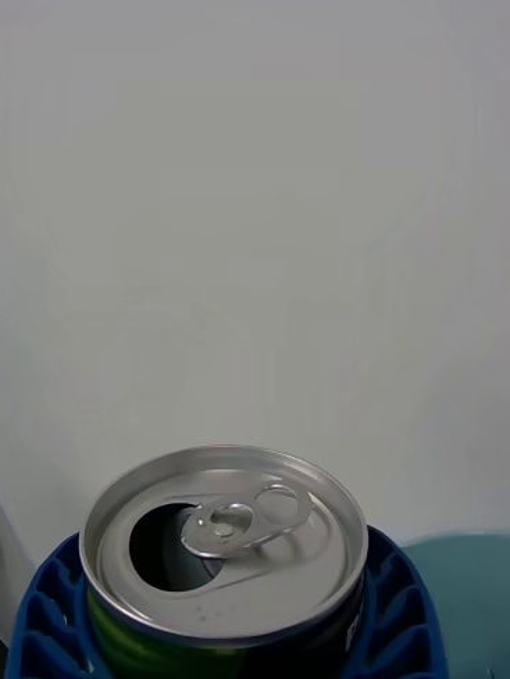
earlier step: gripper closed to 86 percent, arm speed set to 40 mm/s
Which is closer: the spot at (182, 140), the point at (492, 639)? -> the point at (492, 639)
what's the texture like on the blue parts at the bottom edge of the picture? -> the blue parts have a ribbed look with raised ridges and gaps between them.
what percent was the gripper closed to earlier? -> the gripper was closed to 86 percent.
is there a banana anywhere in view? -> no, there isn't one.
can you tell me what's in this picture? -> an opened drink can with a silver top sits between blue ribbed gripper fingers, in front of a plain pale background with something teal at the lower right.
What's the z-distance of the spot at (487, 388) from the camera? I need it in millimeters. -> about 340 mm
